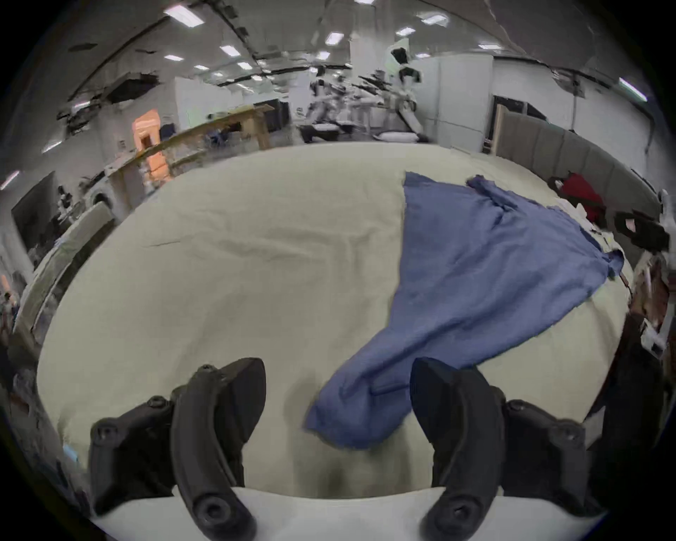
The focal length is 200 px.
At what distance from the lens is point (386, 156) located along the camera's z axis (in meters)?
0.567

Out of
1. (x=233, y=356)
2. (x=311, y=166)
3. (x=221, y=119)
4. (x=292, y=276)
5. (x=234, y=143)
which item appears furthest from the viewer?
(x=234, y=143)

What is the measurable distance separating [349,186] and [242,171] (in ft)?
1.350

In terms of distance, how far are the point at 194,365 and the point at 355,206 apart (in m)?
0.286

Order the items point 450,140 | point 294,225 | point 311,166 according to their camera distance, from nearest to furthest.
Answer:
point 294,225, point 311,166, point 450,140

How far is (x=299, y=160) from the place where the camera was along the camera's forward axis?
22.22 inches

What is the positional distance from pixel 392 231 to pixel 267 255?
0.509 feet

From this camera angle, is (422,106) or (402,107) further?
(422,106)

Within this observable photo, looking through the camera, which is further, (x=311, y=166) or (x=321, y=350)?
(x=311, y=166)

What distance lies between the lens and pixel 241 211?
314mm

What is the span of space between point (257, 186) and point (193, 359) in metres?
0.393

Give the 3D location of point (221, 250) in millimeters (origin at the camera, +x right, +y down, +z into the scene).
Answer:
(-153, -27, 235)

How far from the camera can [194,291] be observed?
186mm

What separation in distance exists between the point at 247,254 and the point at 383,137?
253.8 centimetres

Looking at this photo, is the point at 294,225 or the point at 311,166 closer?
the point at 294,225

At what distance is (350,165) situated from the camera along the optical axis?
1.582 ft

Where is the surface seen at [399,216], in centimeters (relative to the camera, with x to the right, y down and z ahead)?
(8.8, -7.9, 27.2)

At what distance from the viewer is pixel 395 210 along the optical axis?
0.286 m

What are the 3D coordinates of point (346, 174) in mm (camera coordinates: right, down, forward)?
(20, -218, 417)

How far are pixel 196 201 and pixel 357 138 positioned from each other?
398.9 cm

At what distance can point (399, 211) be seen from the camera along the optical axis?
0.932 feet

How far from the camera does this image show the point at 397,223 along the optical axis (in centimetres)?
25.8

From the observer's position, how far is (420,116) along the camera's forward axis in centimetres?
267.1
